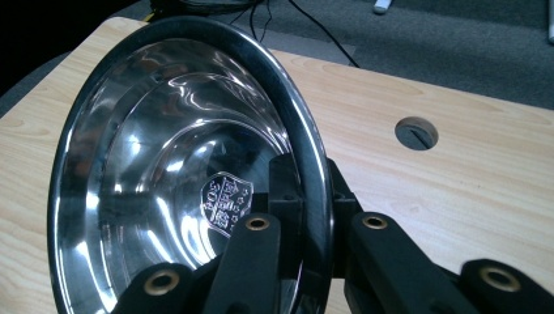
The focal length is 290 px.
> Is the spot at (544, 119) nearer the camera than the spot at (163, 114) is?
no
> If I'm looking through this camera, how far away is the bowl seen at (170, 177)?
7.1 inches
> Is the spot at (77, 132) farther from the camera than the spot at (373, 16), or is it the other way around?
the spot at (373, 16)
